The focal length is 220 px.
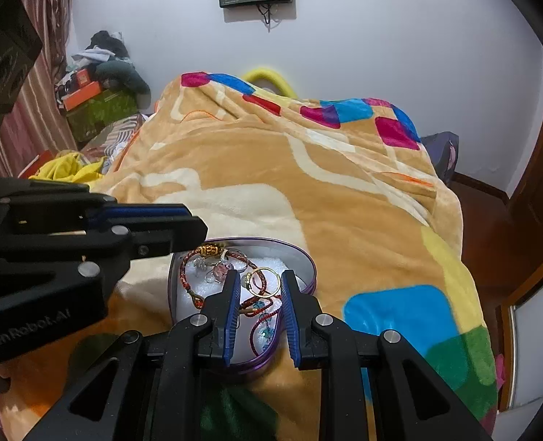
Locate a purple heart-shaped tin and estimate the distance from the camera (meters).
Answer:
[302, 255], 0.154 meters

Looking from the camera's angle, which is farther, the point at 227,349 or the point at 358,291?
the point at 358,291

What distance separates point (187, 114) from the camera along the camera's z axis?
1.571 ft

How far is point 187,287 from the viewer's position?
130 millimetres

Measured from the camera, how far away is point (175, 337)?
0.212 feet

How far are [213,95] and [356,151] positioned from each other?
37.1 centimetres

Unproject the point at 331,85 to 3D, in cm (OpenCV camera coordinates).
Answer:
(35.2, -77.1, 108.4)

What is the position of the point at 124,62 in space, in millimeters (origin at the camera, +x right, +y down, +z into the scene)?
(-1003, -1122, 1019)

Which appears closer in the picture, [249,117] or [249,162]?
[249,162]

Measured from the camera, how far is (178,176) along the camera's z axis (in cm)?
25.3

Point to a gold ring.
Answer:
[264, 282]

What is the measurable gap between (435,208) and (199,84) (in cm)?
61.7

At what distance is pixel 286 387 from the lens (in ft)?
0.35

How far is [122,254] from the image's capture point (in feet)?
0.23

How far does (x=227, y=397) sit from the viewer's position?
10.1 centimetres

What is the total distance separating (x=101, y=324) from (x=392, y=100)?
147.0 cm

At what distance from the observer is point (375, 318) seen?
142 millimetres

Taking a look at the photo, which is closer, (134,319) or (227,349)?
(227,349)

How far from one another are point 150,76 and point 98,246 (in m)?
1.77
